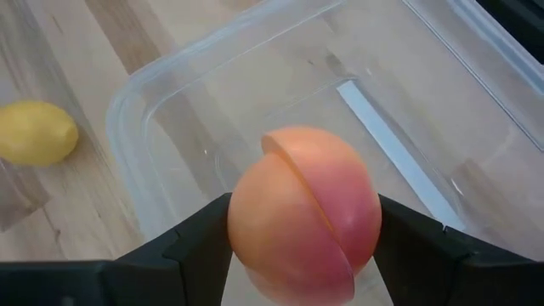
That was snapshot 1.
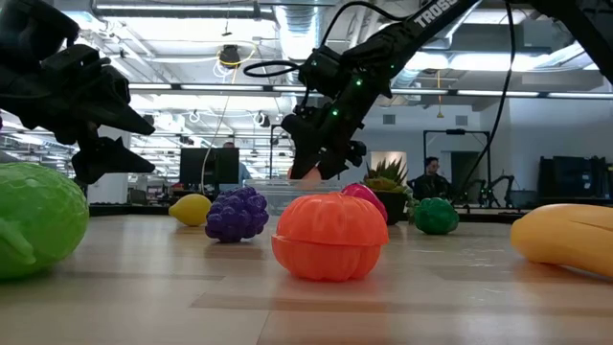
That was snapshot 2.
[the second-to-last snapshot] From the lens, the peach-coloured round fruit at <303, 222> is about 3.0 inches away.
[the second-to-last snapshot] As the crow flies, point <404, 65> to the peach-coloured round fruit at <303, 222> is 6.3 inches.
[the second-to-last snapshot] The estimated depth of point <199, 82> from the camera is 8.1 inches.
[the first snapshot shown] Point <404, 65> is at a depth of 7.5 inches.
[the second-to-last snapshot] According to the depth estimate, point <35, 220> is 7.5 inches from the camera.
